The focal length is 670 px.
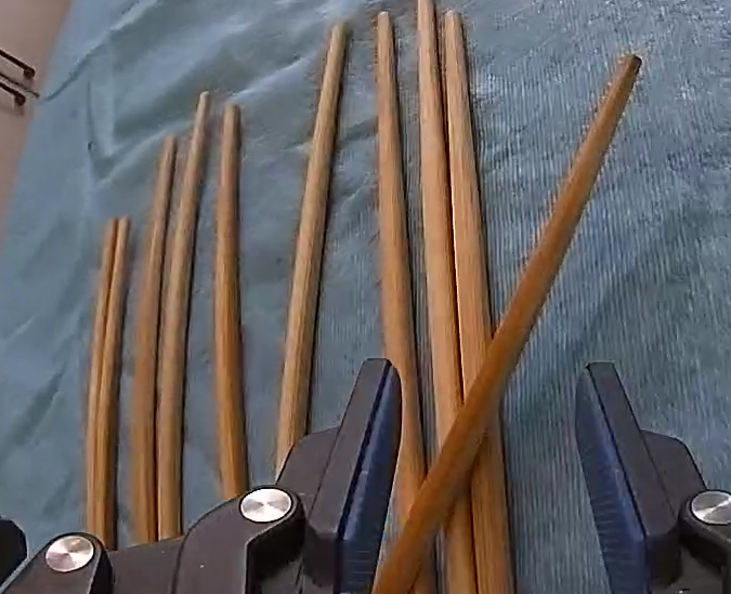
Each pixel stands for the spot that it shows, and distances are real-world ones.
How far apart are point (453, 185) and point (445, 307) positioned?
0.033 metres

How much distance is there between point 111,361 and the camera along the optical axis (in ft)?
0.841

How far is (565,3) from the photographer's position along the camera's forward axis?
169 mm

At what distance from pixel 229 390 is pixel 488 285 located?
0.091 m

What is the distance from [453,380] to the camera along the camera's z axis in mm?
156

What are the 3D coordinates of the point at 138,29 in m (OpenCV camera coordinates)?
(-0.136, -0.147, 0.346)

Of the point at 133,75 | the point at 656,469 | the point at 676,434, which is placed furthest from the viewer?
the point at 133,75

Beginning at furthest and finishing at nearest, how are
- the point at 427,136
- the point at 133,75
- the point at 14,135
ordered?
the point at 14,135, the point at 133,75, the point at 427,136

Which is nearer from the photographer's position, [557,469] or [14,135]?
[557,469]

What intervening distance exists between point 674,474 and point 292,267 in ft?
0.461

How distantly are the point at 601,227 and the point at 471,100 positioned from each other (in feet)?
0.190

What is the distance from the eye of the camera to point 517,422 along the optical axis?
0.487 ft

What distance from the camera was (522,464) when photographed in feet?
0.477

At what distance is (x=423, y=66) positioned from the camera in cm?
19.0

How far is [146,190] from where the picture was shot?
0.281 meters

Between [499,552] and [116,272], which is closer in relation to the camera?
[499,552]

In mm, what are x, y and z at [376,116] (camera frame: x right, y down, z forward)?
(3, -56, 203)

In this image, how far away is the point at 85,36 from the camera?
406 millimetres

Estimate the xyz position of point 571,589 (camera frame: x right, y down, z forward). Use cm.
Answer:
(4.2, 6.5, 13.0)

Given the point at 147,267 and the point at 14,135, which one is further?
the point at 14,135

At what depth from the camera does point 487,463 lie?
0.476ft

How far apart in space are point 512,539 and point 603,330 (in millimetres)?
52

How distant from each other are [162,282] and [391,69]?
0.403ft
